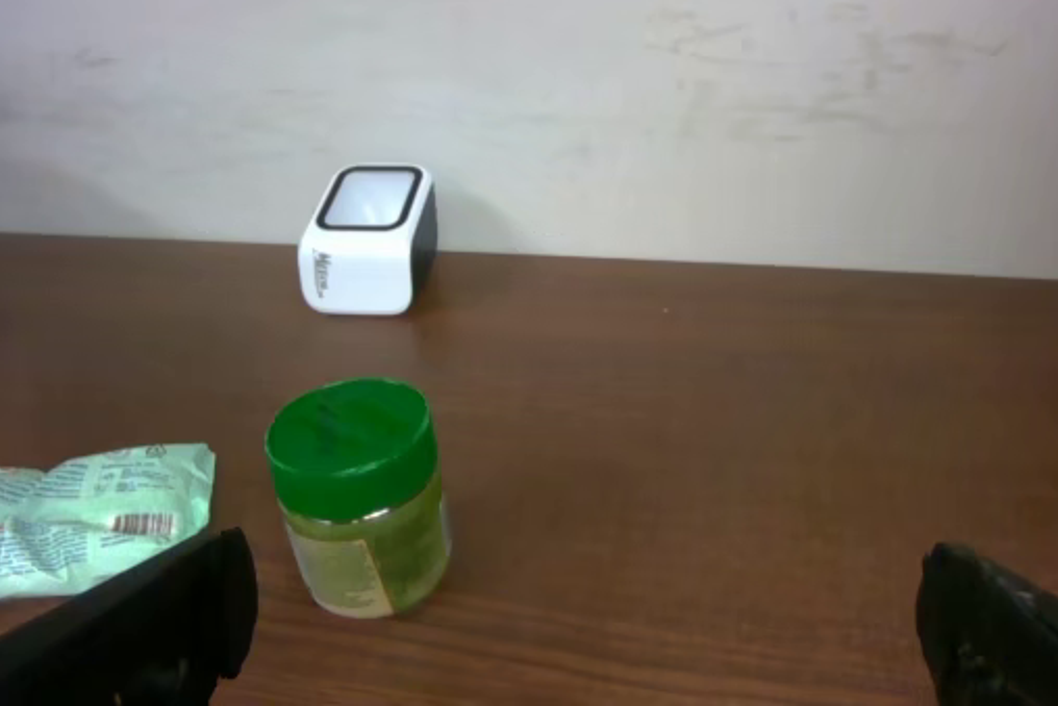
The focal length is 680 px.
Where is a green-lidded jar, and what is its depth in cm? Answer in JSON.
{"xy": [350, 442], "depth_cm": 26.1}
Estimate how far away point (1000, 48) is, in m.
0.512
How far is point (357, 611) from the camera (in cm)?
28.5
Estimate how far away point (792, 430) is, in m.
0.407
